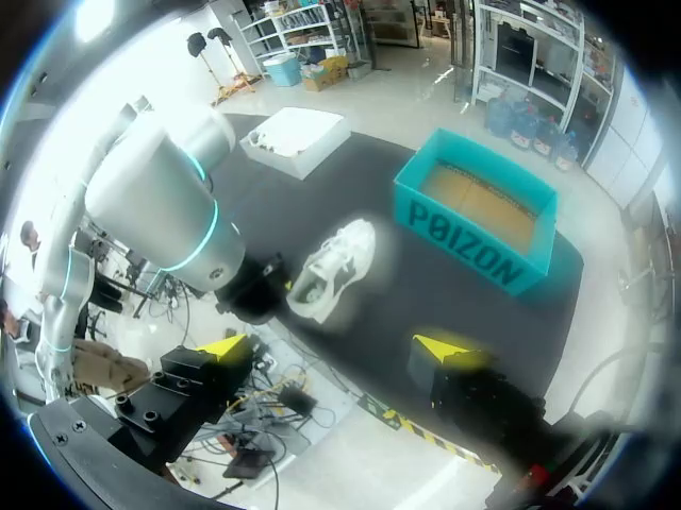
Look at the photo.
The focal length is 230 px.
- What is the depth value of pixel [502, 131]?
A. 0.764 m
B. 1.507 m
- B.
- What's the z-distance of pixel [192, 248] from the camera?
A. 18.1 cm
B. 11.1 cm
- A.
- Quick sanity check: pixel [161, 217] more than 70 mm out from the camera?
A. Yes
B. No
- A.
